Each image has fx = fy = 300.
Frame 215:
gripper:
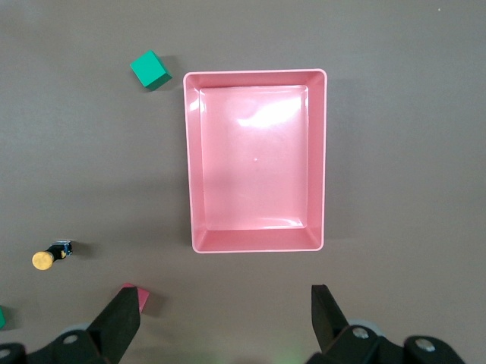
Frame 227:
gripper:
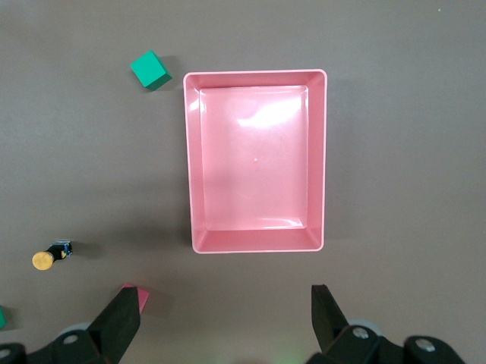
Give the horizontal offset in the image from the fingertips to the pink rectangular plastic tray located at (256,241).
Right 3.7 centimeters.
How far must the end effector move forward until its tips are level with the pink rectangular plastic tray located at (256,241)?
40.9 centimeters.
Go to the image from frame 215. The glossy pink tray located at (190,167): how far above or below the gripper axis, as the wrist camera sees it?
Up 4.6 centimeters.
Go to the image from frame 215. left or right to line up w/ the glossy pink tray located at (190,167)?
Left.
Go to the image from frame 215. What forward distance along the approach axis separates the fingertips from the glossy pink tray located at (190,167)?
37.4 centimeters.
